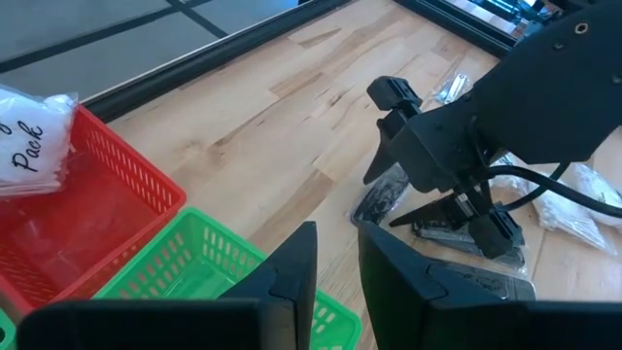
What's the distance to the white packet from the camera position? 8.9 inches
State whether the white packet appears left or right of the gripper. left
